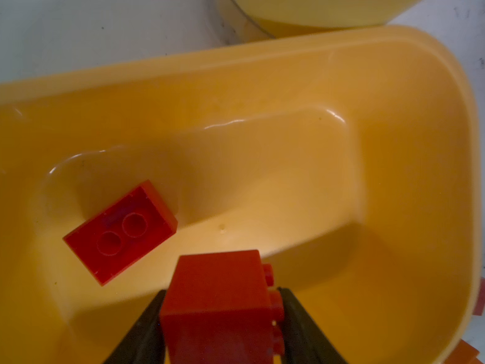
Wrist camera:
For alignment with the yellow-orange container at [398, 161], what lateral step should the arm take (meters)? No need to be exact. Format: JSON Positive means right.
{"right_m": 0.11}
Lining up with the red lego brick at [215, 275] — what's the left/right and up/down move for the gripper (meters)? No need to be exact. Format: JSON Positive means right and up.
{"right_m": 0.00, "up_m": 0.02}
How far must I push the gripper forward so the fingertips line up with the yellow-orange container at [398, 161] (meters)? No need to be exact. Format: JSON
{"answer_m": 0.06}
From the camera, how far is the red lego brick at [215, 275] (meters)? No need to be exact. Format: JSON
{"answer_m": 0.09}
